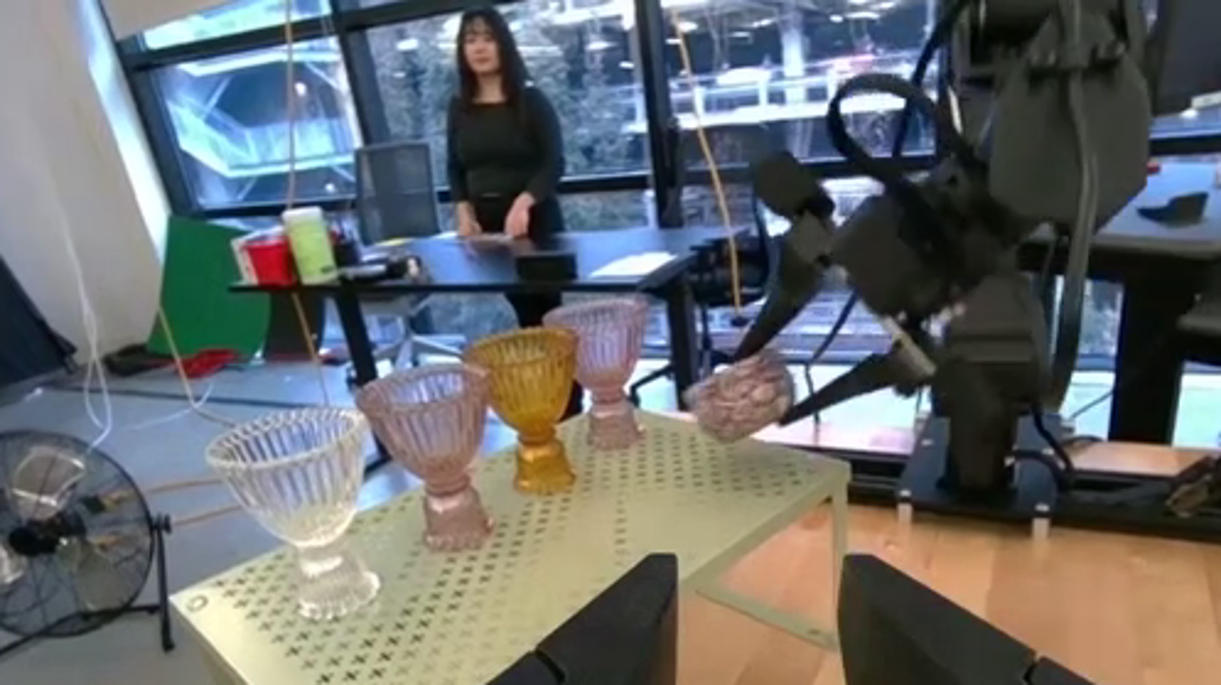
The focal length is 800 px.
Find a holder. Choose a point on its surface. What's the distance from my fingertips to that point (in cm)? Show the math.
Where the fingertips would meet: pixel (756, 589), depth ≈ 11.0 cm
Holder: pixel (743, 394), depth ≈ 46.4 cm
Forward = object depth − fingertip depth = 46.4 − 11.0 = 35.4 cm
Right of the fingertips ≈ 2.5 cm
Down from the fingertips ≈ -5.2 cm
Distance = √(forward² + right² + down²) = √(35.4² + 2.5² + (-5.2)²) = 35.9 cm
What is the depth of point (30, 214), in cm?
434.2
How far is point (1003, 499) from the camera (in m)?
0.658
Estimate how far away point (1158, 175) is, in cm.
122.7
